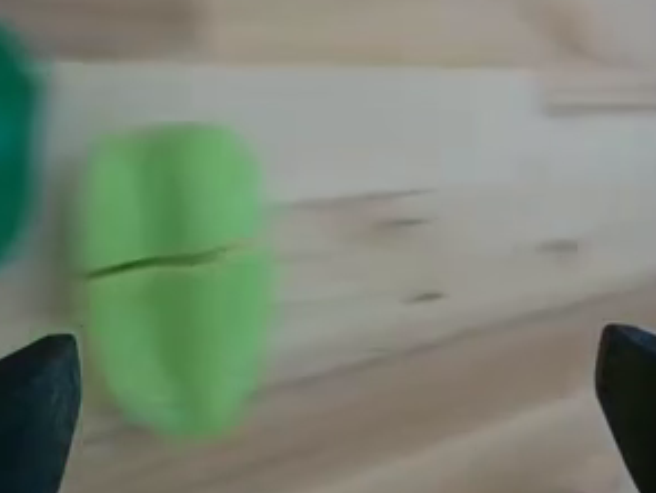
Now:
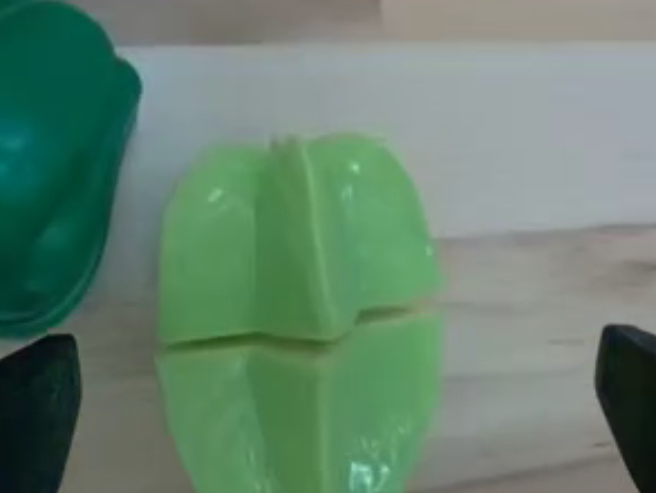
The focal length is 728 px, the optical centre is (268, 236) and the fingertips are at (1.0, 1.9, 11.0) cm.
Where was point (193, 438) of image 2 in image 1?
[111, 342]
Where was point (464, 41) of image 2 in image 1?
[264, 64]
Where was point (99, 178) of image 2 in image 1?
[21, 156]
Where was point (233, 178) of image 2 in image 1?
[127, 155]
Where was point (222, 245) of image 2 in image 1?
[126, 199]
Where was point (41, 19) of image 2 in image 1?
out of view
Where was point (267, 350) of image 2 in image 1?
[165, 268]
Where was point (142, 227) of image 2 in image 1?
[49, 193]
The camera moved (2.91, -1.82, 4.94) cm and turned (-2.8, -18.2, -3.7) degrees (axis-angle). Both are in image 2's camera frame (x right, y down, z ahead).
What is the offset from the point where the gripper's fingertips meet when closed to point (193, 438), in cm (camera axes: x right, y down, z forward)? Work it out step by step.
Same point in image 1: (111, 342)
Lens distortion: small
With the camera's turn undone = (111, 342) rotated by (2.8, 18.2, 3.7) degrees = (340, 301)
Shift in x = 340 − 193 = 147 px
Pixels from centre = 340 − 268 = 72 px
Depth = (focal length × move right − pixels from centre × move ahead) / shift = (728 × 2.91 − 72 × 4.94) / 147 = (2118.48 − 355.68) / 147 = 1762.8 / 147 = 12.0 cm
Right of the camera = (x − centre x) × depth / focal length = (193 − 268) × 12.0 / 728 = -1.2 cm
Down from the camera = (y − centre y) × depth / focal length = (438 − 236) × 12.0 / 728 = 3.3 cm
From the fingertips = (right, down, depth) − fingertips = (-1.2, 3.3, 12.0) − (1.0, 1.9, 11.0) = (-2.2, 1.4, 1.0) cm
Would closing now pinch that exact spot? maybe
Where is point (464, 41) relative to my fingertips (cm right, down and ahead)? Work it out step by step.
Same point in image 1: (264, 64)
Lens distortion: small
With the camera's turn undone = (264, 64) rotated by (2.8, 18.2, 3.7) degrees = (518, 23)
Shift in x = 518 − 464 = 54 px
Pixels from centre = 518 − 268 = 250 px
Depth = (focal length × move right − pixels from centre × move ahead) / shift = (728 × 2.91 − 250 × 4.94) / 54 = (2118.48 − 1235) / 54 = 883.48 / 54 = 16.4 cm
Right of the camera = (x − centre x) × depth / focal length = (464 − 268) × 16.4 / 728 = 4.4 cm
Down from the camera = (y − centre y) × depth / focal length = (41 − 236) × 16.4 / 728 = -4.4 cm
From the fingertips = (right, down, depth) − fingertips = (4.4, -4.4, 16.4) − (1.0, 1.9, 11.0) = (3.4, -6.3, 5.4) cm
Would closing now pinch that exact spot? no
